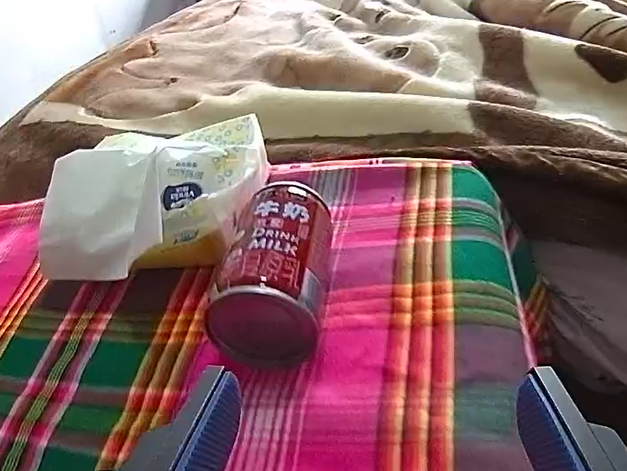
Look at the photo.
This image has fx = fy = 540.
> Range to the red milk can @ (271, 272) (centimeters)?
22.1 centimeters
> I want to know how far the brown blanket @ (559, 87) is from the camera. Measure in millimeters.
571 millimeters
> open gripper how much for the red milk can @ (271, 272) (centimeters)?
4.7 centimeters
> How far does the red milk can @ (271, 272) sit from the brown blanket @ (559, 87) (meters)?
0.477 meters
